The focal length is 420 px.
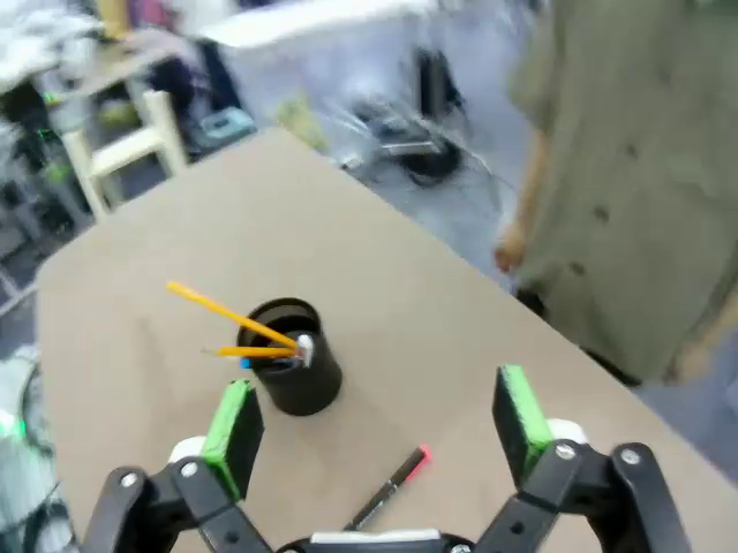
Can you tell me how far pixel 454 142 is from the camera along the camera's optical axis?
205.4 cm

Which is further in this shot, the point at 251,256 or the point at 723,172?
the point at 251,256

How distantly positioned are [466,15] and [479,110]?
2.811m

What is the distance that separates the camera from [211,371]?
461mm

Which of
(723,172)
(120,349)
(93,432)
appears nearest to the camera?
(723,172)

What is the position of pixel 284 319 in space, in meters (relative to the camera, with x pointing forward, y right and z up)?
(0.403, -0.084, -0.032)

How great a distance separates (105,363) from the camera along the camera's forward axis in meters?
0.485

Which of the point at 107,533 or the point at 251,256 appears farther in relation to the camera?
the point at 251,256

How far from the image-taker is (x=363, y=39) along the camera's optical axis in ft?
12.845

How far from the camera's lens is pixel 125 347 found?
499 millimetres

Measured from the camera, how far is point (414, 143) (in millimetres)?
2158

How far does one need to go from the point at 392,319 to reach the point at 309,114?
2.187 metres

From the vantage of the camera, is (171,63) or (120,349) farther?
(171,63)

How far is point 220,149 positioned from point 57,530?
1709 mm

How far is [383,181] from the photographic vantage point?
215.3 centimetres

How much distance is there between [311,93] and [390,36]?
1.570 meters

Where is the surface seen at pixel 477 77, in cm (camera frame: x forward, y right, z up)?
(294.8, 85.6, 165.4)

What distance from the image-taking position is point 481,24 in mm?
4002

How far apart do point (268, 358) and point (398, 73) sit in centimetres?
336.2

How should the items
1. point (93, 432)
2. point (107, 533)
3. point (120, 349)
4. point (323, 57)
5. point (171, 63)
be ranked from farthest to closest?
point (323, 57) → point (171, 63) → point (120, 349) → point (93, 432) → point (107, 533)

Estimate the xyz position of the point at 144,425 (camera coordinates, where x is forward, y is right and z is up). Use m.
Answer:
(0.422, -0.263, -0.163)

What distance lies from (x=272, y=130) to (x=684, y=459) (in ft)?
2.905

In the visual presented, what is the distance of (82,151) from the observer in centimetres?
126.8
